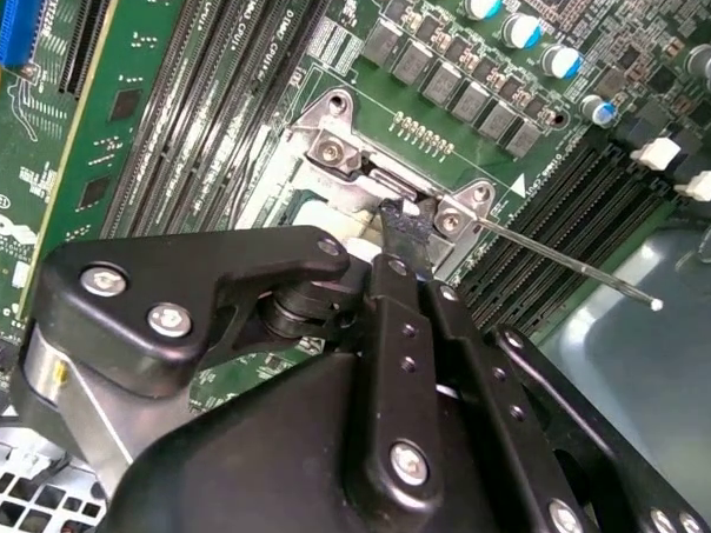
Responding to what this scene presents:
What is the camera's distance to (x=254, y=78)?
137 millimetres

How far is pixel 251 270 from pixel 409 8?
0.09 metres

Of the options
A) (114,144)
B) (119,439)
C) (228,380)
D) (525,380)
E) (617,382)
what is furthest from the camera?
(228,380)

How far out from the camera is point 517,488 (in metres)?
0.07

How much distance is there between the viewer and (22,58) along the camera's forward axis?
0.434 feet

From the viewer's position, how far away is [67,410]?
7.1 cm

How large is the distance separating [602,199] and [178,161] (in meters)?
0.14

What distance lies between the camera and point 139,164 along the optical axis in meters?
0.15

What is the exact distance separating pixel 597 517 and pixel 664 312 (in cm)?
9.3

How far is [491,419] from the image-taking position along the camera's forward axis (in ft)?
0.26

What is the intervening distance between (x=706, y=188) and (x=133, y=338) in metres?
0.16

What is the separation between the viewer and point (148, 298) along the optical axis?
71mm

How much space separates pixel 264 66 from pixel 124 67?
0.124ft

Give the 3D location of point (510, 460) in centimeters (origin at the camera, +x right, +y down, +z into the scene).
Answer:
(2.4, 3.0, 7.2)

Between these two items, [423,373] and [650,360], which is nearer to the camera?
[423,373]

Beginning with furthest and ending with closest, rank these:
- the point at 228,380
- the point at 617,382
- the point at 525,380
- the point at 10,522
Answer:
the point at 10,522, the point at 228,380, the point at 617,382, the point at 525,380

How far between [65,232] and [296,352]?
96mm

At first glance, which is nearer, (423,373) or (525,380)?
(423,373)

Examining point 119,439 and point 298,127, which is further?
point 298,127

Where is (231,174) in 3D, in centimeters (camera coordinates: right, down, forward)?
(-4.0, -3.0, 15.2)

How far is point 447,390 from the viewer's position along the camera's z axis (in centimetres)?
9.5

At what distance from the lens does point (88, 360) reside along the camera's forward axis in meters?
0.07

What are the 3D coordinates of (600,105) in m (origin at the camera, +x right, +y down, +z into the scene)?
(0.071, -0.047, 0.135)
